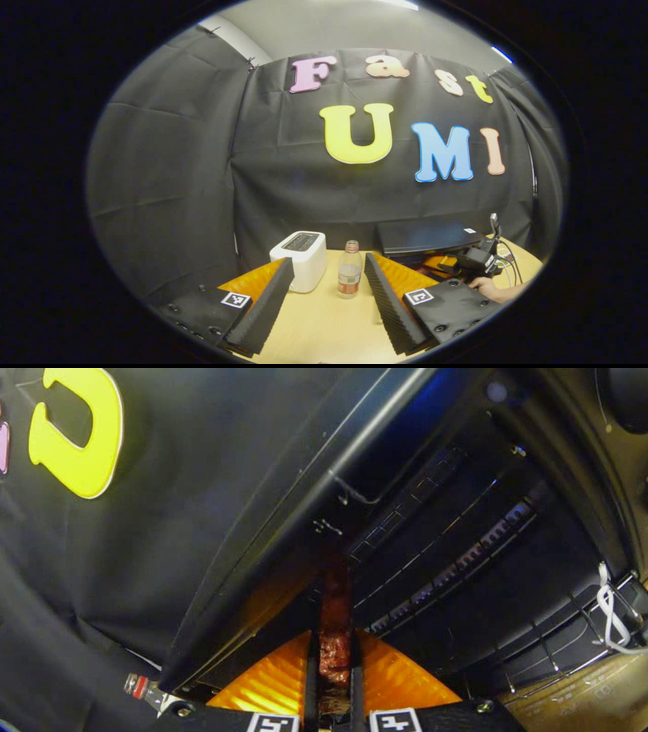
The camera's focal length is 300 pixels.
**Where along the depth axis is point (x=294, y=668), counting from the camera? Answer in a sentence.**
Measured from the camera, point (x=294, y=668) is 0.105 metres away.

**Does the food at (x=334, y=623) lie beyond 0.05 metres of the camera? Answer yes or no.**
yes

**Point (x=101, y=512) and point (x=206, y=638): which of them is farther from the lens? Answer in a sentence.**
Out of point (x=101, y=512) and point (x=206, y=638), the one further from the camera is point (x=101, y=512).

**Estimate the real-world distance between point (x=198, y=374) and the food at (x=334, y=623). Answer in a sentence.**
The actual distance between point (x=198, y=374) and the food at (x=334, y=623) is close to 0.425 metres.

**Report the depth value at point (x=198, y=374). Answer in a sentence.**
Along the camera's viewing axis, point (x=198, y=374) is 0.333 metres out.

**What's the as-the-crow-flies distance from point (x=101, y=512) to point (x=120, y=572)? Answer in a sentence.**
Taking depth into account, point (x=101, y=512) and point (x=120, y=572) are 0.174 metres apart.

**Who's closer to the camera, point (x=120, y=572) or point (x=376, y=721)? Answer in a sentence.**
Looking at point (x=120, y=572) and point (x=376, y=721), the camera sits closer to point (x=376, y=721).

